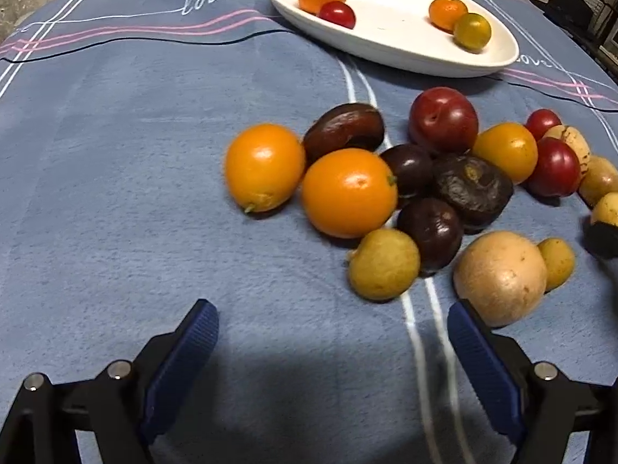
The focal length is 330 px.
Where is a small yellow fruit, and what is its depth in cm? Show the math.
Location: (384, 263)
Edge pixels: (360, 296), (408, 235)
Size in pixels = sqrt((408 - 360)^2 + (296 - 235)^2) = 78 px
Physical size ≈ 3.0 cm
Distance from the camera = focal length * physical size / size in pixels = 330 * 3.0 / 78 = 12.7 cm
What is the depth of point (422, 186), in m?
0.151
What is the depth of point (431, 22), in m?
0.311
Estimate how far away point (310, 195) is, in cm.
13.1
